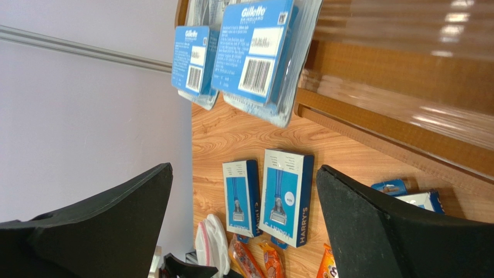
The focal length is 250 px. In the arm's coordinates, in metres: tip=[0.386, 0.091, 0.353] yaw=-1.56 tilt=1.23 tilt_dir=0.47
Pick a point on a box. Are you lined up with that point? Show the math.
Box: pixel (288, 166)
Going straight down, the gripper lands at: (423, 166)
Error right in the image ≈ -0.240 m
Error up in the image ≈ 0.002 m
Image right, in the arm's axes = (cos(yaw), sin(yaw)) = (cos(-1.56), sin(-1.56)) = (0.011, -1.000)
Image up, in the arm's axes = (-sin(yaw), cos(yaw)) = (1.000, 0.011)
Move = error right × image right + error up × image up = -0.240 × (0.011, -1.000) + 0.002 × (1.000, 0.011) = (-0.001, 0.240) m
New position = tip + move = (0.386, 0.091) + (-0.001, 0.240) = (0.385, 0.331) m
Distance to move = √((-0.001)² + 0.240²) = 0.240 m
Lined up (within 0.02 m)? 0.240 ≥ 0.02, so no
